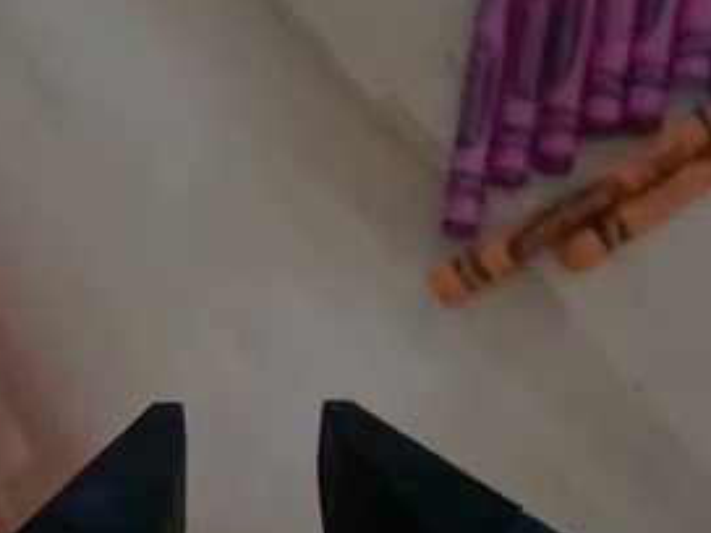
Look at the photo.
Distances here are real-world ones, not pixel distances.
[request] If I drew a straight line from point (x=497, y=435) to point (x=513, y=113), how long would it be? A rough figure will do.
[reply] 8 cm.
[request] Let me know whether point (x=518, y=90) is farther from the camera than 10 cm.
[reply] Yes.
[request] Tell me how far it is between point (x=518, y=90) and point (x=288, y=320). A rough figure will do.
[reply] 8 cm.
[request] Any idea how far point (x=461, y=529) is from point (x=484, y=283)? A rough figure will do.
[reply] 15 cm.
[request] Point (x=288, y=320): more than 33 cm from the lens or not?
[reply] No.
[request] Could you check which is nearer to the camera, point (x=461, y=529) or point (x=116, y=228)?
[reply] Point (x=461, y=529).
